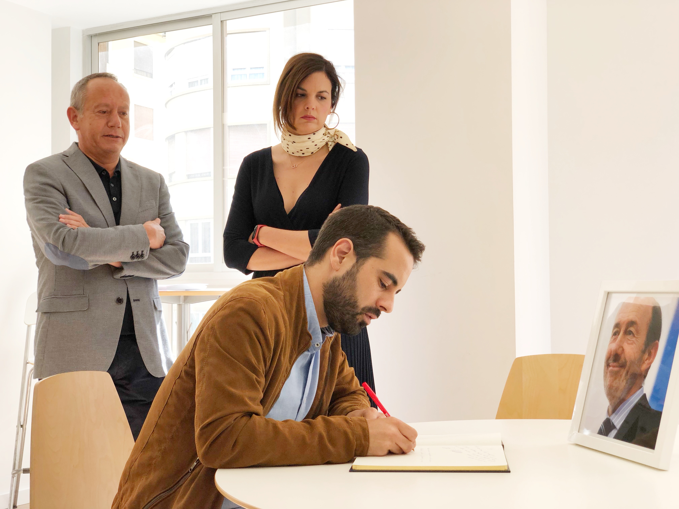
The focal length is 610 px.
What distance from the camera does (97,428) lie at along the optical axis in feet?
4.52

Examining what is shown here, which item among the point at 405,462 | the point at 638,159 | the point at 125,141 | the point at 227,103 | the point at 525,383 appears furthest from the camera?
the point at 227,103

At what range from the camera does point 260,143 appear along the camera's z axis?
427 centimetres

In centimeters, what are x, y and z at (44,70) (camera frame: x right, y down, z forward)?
(-182, -114, 375)

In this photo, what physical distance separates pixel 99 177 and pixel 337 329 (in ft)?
4.36

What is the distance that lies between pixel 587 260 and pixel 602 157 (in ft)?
1.62

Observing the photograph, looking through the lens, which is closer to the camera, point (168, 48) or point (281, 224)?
point (281, 224)

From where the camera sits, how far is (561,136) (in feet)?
9.71

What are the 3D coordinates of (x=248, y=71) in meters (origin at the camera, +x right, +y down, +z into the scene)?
(-0.64, -1.29, 4.27)

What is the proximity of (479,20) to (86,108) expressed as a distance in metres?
1.54

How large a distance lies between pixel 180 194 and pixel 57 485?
344 centimetres

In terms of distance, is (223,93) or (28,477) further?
(223,93)

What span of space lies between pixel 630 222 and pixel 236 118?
2.68 meters

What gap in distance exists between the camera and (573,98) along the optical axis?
294cm

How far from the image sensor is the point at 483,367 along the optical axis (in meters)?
2.39

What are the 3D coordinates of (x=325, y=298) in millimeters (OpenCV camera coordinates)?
(-28, 87, 1219)

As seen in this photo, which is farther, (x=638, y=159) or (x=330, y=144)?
(x=638, y=159)

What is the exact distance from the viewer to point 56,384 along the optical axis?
1303mm

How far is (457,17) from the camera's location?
8.10ft

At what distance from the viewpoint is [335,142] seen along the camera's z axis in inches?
79.5

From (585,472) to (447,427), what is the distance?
15.2 inches

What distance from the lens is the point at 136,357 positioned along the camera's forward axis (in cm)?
207

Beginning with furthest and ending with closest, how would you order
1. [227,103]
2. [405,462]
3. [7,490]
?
[227,103] > [7,490] > [405,462]
